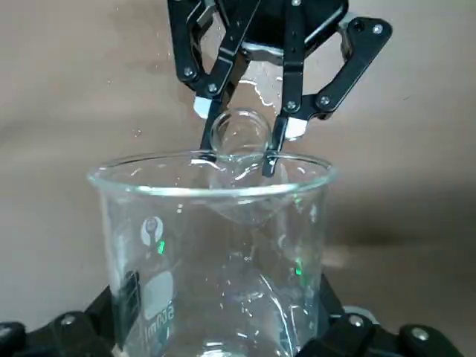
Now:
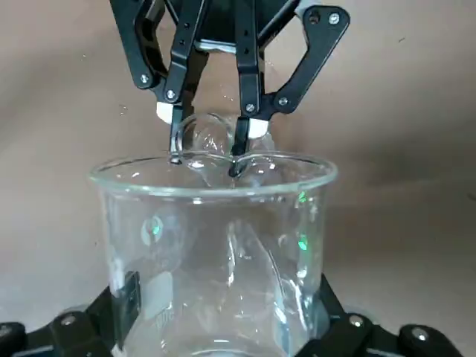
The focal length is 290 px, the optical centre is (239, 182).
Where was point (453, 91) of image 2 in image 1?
[455, 146]
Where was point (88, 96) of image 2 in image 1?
[106, 117]
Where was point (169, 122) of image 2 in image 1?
[205, 117]
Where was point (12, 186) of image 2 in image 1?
[5, 197]
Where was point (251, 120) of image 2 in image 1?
[290, 119]
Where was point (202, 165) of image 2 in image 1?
[230, 167]
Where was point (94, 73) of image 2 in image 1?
[116, 97]
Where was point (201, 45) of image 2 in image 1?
[248, 46]
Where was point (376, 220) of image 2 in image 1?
[389, 265]
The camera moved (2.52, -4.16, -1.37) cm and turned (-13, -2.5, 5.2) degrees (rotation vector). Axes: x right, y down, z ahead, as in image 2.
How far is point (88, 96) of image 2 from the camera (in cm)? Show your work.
Match in image 1: (106, 117)
Lens distortion: small
Corrected for the turn = (106, 117) rotated by (13, 2.5, -5.2) degrees = (103, 58)
Parallax in y = 58 − 96 = -38 px
Pixels from centre = 58 − 182 = -124 px
Depth = (focal length × move down − pixels from centre × move ahead) ÷ parallax = (290 × (-4.16) − (-124) × (-1.37)) ÷ (-38) = (-1206.4 − 169.88) ÷ (-38) = -1376.28 ÷ (-38) = 36.2 cm
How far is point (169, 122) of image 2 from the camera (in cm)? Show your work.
Match in image 1: (205, 117)
Lens distortion: small
Corrected for the turn = (205, 117) rotated by (13, 2.5, -5.2) degrees = (206, 47)
Parallax in y = 47 − 122 = -75 px
Pixels from centre = 47 − 182 = -135 px
Depth = (focal length × move down − pixels from centre × move ahead) ÷ parallax = (290 × (-4.16) − (-135) × (-1.37)) ÷ (-75) = (-1206.4 − 184.95) ÷ (-75) = -1391.35 ÷ (-75) = 18.6 cm
